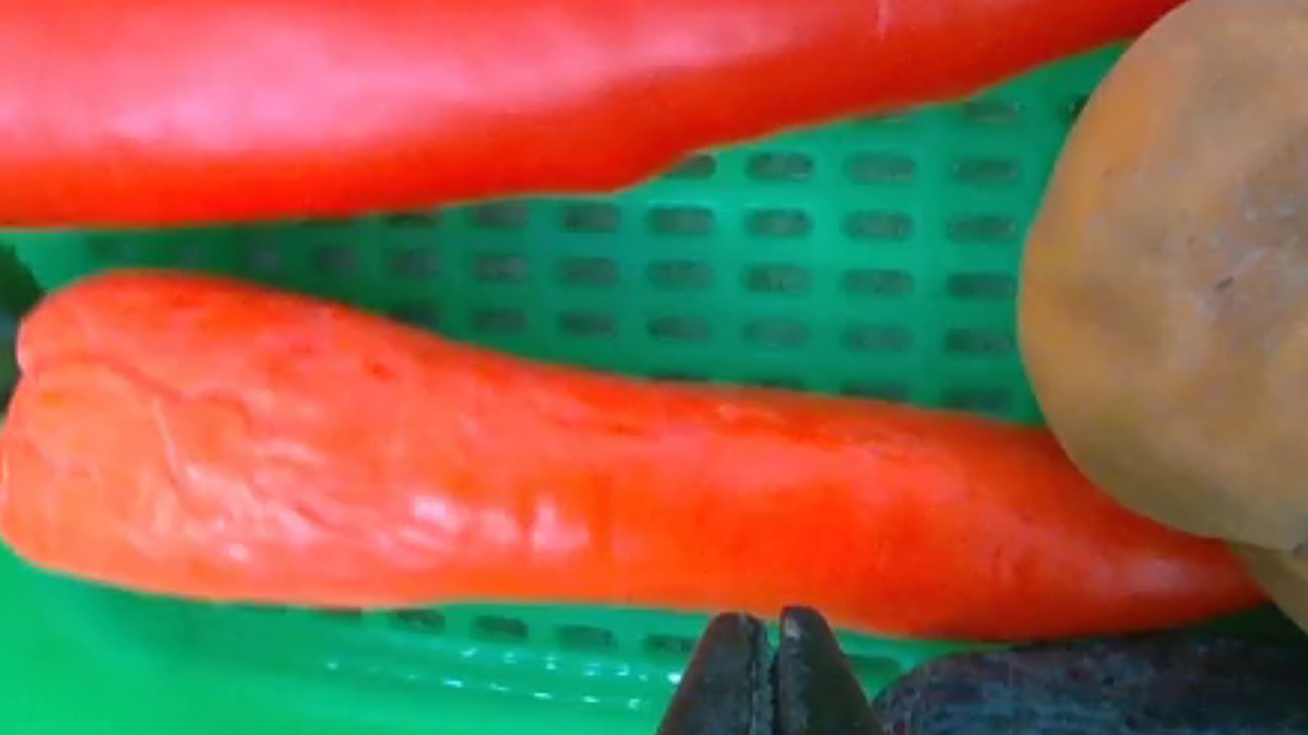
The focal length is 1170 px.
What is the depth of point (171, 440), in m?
0.12
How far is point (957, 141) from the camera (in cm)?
13.5
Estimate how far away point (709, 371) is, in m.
0.14
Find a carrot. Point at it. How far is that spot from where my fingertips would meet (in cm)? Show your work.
Where the fingertips would meet: at (768, 673), depth ≈ 9.5 cm
Carrot: at (231, 440), depth ≈ 11.8 cm
Forward = object depth − fingertip depth = 11.8 − 9.5 = 2.3 cm
Right of the fingertips ≈ -5.4 cm
Down from the fingertips ≈ -1.5 cm
Straight-line distance = √(forward² + right² + down²) = √(2.3² + (-5.4)² + (-1.5)²) = 6.1 cm
